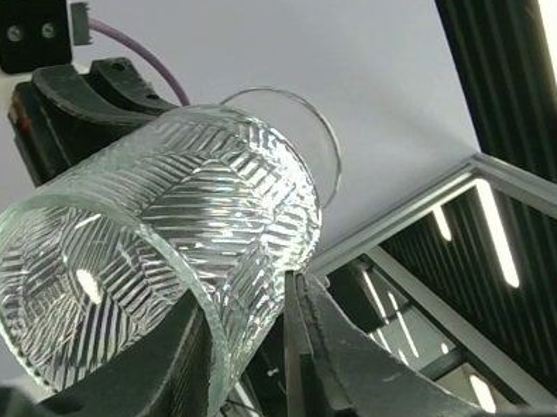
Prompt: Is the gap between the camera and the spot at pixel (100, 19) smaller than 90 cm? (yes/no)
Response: Yes

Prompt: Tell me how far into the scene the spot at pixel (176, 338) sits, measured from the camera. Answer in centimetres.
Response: Approx. 10.1 cm

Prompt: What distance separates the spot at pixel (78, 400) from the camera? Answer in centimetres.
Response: Approx. 7.3 cm

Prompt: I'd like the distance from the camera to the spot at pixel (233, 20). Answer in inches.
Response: Approx. 31.0 in

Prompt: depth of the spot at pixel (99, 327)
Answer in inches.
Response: Approx. 6.2 in

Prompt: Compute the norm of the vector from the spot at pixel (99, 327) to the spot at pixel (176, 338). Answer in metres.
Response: Approx. 0.066 m

